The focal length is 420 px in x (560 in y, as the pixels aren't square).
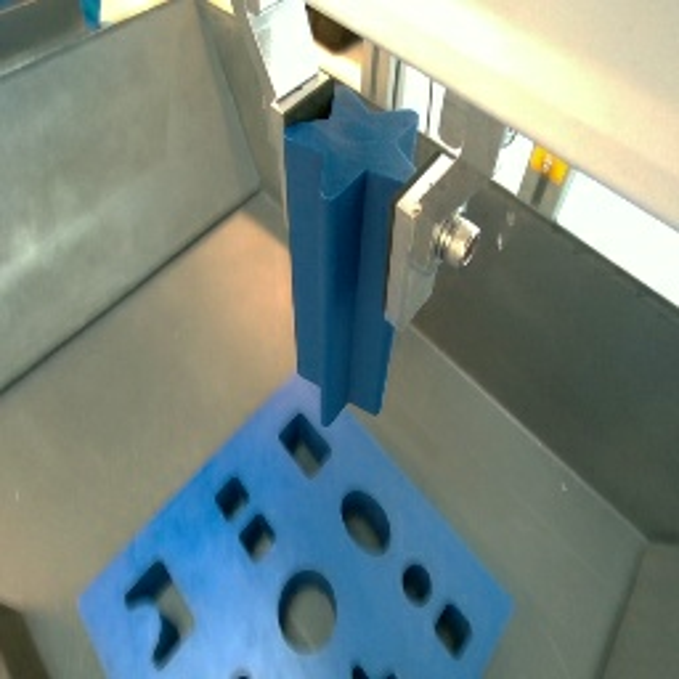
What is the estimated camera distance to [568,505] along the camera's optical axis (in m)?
0.398

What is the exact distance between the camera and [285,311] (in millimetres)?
497

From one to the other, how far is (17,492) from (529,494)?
492 mm

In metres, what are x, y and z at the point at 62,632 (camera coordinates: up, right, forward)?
(-0.181, -0.222, 0.337)

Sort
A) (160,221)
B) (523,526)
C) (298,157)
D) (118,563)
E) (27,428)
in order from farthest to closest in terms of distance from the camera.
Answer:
(160,221) > (27,428) > (523,526) > (118,563) > (298,157)

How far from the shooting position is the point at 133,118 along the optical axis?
0.485 meters

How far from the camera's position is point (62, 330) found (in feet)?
1.522

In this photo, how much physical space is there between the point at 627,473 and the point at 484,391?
0.454ft

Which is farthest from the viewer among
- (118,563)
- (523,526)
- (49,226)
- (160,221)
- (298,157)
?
(160,221)

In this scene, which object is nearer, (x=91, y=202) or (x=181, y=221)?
(x=91, y=202)

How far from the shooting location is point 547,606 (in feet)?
1.171

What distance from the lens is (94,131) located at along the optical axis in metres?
0.464

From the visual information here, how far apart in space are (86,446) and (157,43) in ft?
1.158

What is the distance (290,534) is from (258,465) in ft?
0.173

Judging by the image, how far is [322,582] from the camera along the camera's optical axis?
0.327 m

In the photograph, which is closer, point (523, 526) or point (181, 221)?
point (523, 526)

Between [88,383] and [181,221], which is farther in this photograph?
[181,221]

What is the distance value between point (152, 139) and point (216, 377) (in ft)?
0.783

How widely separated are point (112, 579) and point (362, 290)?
0.286 m

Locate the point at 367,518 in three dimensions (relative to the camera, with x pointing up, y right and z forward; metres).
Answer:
(-0.121, 0.032, 0.372)

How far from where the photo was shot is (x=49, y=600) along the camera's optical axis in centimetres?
34.7

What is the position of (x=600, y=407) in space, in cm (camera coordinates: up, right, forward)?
(-4.5, 23.7, 36.2)

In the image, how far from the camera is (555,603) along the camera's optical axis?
358 mm
